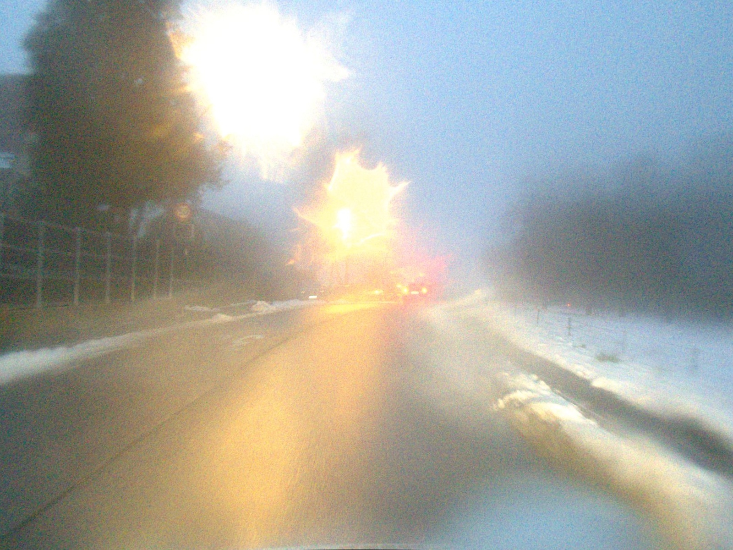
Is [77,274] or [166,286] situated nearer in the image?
[77,274]

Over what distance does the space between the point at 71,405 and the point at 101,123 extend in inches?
638

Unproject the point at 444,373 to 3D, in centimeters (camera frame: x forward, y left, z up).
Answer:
(1113, -117, -141)

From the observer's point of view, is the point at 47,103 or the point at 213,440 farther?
the point at 47,103

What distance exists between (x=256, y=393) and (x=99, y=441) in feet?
9.47

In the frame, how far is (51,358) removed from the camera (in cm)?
1206

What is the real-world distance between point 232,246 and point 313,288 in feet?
21.4

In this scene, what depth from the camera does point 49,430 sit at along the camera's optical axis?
23.2ft

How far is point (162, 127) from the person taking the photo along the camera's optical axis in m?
24.9

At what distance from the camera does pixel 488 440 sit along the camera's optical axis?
688cm

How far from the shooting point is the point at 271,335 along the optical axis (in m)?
18.2

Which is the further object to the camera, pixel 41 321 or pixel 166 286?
pixel 166 286

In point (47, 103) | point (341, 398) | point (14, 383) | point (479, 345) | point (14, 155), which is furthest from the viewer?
point (14, 155)

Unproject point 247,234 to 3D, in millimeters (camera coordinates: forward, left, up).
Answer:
(46450, 7492, 2430)

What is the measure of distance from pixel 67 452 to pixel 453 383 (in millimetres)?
5456

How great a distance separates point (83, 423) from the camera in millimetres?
7342

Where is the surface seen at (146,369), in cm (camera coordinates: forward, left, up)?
(1140, 340, -139)

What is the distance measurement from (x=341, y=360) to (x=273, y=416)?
16.6 feet

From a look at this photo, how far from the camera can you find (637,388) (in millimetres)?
8737

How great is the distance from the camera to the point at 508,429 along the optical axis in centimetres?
727

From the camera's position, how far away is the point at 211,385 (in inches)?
398

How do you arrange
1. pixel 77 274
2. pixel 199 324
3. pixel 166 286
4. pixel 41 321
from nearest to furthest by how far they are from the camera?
1. pixel 41 321
2. pixel 77 274
3. pixel 199 324
4. pixel 166 286

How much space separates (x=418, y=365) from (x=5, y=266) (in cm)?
874
